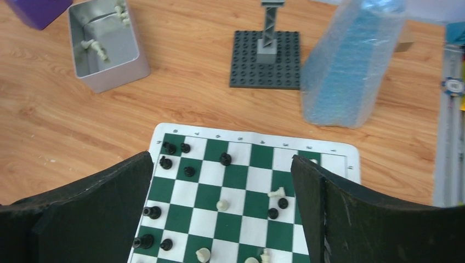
the white pawn at (202, 253) sideways distance from gripper (cm; count right as positive)	-3
the black pawn at (166, 244) L-R distance from jaws (cm; count right as positive)	-8
depth at the white pawn at (202, 253) (cm)	32
